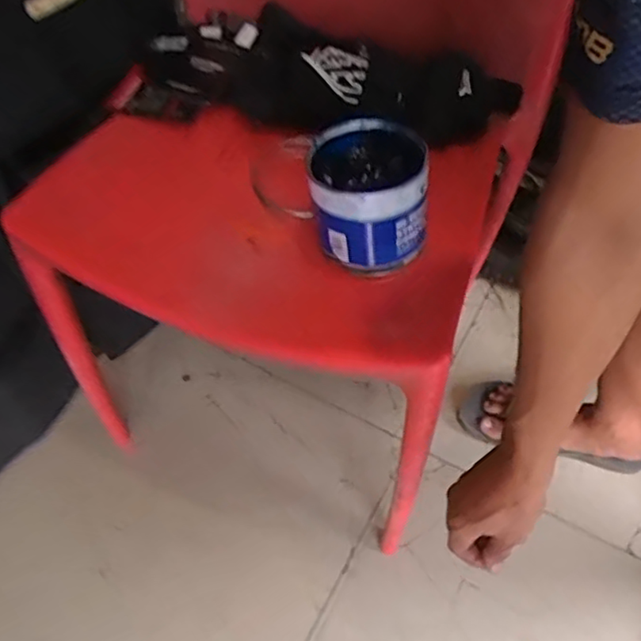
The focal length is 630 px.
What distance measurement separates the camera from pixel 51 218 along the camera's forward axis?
554 millimetres

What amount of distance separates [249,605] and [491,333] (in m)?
0.544

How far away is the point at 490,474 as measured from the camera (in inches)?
22.04

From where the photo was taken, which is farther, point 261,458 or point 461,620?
point 261,458

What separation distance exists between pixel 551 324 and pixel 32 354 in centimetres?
68.8

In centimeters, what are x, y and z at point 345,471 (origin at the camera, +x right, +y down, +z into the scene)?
(3.7, 21.9, 91.4)

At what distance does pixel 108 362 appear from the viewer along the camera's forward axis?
999mm

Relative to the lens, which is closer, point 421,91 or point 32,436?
point 421,91

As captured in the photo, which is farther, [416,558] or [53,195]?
[416,558]

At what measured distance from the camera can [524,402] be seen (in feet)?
1.618

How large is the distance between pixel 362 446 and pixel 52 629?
1.515 ft

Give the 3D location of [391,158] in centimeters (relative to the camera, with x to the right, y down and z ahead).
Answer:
(6.2, -14.2, 54.2)

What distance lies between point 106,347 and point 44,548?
30.0 centimetres

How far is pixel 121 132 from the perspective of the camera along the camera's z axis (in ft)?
2.045

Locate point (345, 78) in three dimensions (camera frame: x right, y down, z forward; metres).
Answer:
(0.026, -0.251, 0.642)

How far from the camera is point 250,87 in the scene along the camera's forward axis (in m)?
0.688

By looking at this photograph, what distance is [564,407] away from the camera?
18.91 inches

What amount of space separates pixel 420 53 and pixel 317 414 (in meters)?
0.534

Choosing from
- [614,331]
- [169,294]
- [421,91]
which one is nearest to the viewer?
[614,331]

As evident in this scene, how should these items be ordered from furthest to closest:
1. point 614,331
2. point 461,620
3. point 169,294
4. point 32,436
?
point 32,436, point 461,620, point 169,294, point 614,331

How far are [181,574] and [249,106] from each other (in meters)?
0.608

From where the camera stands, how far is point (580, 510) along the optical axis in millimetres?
873

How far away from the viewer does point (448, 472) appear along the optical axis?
907mm
